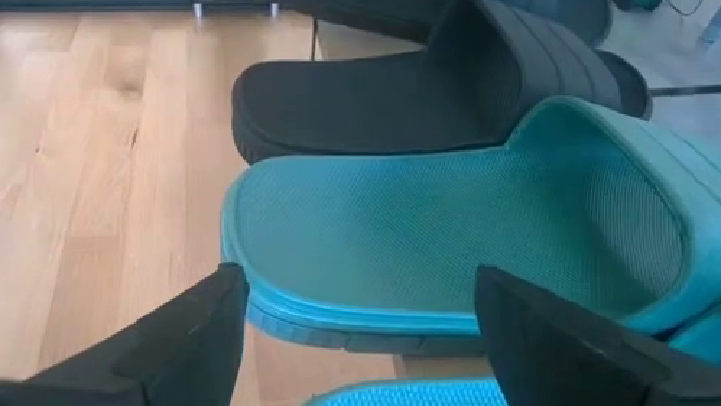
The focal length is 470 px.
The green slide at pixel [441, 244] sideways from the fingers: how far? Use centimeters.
3.4 centimeters right
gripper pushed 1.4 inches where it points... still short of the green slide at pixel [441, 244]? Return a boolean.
True
